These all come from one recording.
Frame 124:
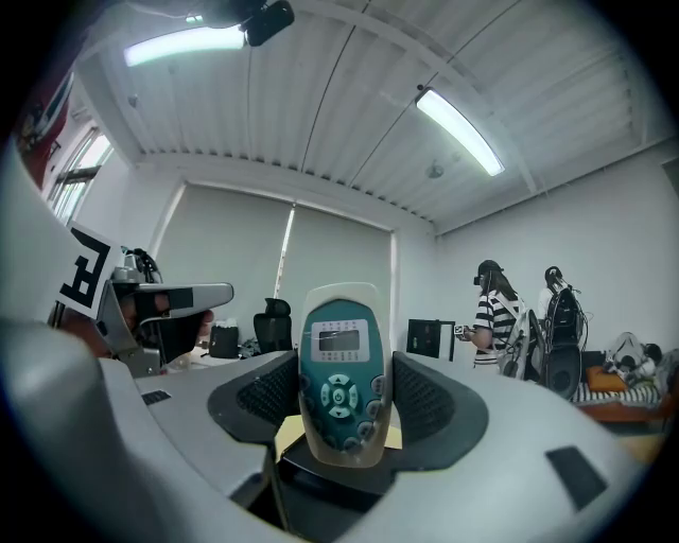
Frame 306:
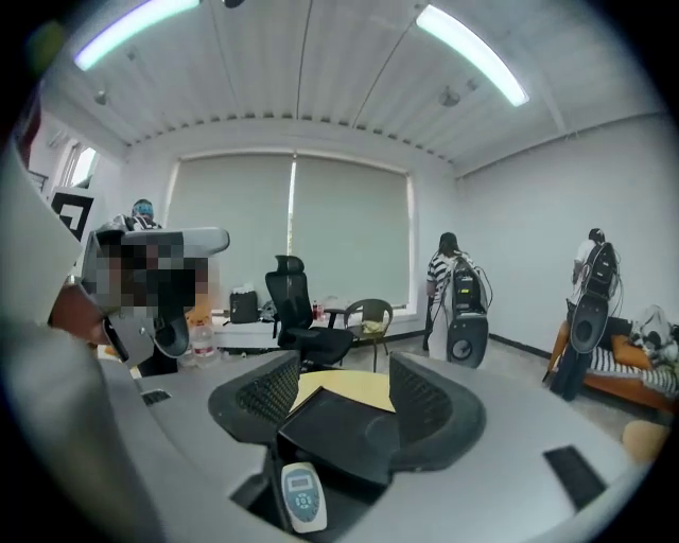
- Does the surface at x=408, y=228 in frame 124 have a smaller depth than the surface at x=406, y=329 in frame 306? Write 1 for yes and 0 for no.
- 0
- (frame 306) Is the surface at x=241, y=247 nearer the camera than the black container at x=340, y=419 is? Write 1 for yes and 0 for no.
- 0
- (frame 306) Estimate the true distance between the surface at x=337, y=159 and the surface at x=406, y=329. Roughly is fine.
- 2.9 m
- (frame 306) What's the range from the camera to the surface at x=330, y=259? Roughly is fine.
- 2.3 m
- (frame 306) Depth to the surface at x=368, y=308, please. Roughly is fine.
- 2.0 m
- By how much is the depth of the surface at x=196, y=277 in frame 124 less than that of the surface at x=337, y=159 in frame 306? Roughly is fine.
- 0.3 m
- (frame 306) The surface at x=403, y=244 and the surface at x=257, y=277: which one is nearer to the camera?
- the surface at x=257, y=277
